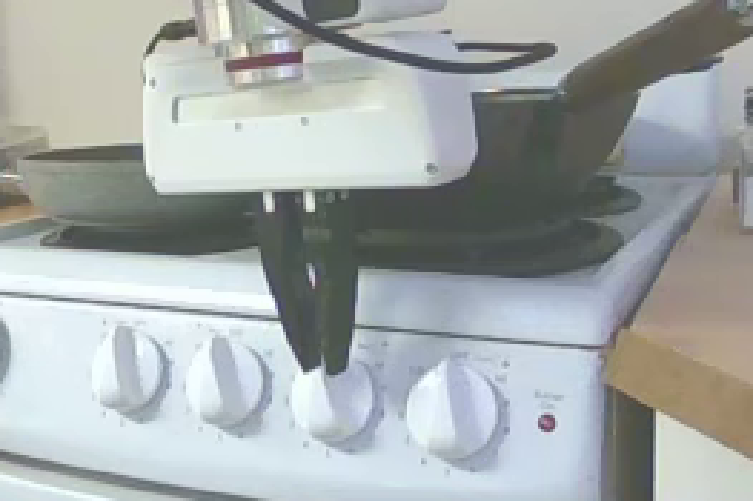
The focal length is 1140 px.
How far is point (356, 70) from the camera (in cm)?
54.4
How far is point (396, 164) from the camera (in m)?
0.54
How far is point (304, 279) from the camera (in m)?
0.59
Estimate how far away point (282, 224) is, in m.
0.60
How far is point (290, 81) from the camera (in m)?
0.57
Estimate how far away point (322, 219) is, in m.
0.58
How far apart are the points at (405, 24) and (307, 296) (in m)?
0.15
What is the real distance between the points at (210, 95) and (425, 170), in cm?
14.1
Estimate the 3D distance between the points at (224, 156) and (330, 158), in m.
0.07
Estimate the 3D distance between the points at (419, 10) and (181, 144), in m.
0.16
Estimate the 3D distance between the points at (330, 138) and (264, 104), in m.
0.05
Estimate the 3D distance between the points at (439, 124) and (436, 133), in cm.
0.5
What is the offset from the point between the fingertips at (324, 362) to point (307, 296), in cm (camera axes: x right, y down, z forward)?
-1.0, -3.7, -1.4
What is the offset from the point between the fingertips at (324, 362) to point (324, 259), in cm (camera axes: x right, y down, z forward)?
-0.1, -5.7, -2.5
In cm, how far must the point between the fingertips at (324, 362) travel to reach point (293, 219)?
7.9
